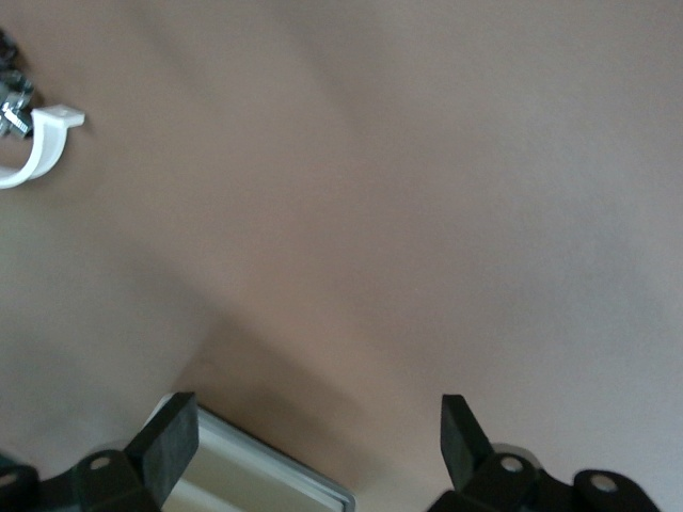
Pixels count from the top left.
In terms of depth, which comes first from the camera: point 260,229 or point 216,315? point 260,229
Can you tell me which is farther away, point 530,344 or point 527,441? point 527,441
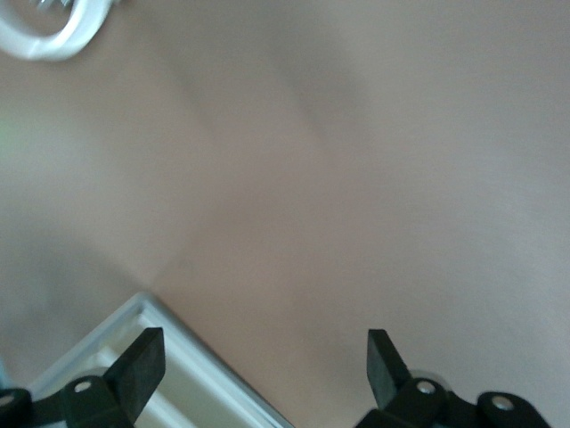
In terms of depth, which comes first from the camera: point 130,28 or point 104,151? point 130,28
Can you tell me which is farther away, point 289,176 or point 444,24? point 289,176
